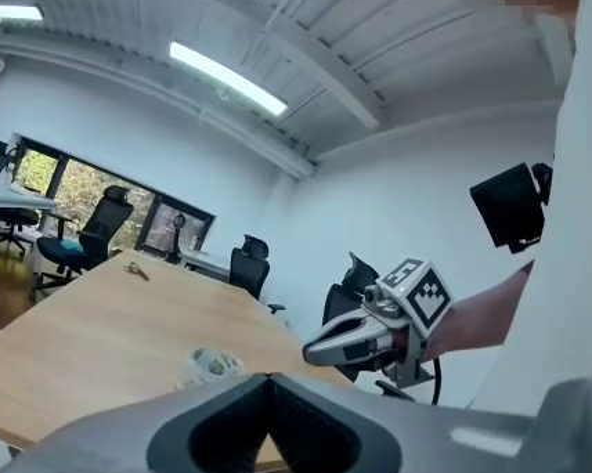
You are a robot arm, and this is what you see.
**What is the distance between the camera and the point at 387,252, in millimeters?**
1555 mm.

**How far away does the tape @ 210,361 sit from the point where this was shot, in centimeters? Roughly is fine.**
29 cm.

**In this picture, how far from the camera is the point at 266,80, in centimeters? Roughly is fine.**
221 cm.

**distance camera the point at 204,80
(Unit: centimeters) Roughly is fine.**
234 cm.

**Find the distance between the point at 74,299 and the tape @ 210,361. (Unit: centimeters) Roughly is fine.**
34 cm.

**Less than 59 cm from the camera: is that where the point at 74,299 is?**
Yes.

